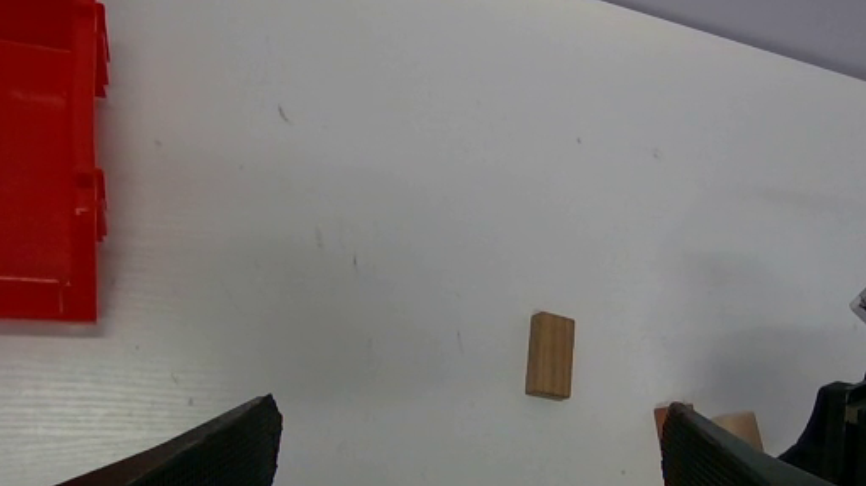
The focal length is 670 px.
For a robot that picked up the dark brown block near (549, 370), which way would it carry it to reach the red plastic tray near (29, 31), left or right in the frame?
left
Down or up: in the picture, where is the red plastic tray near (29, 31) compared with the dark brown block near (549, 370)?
up
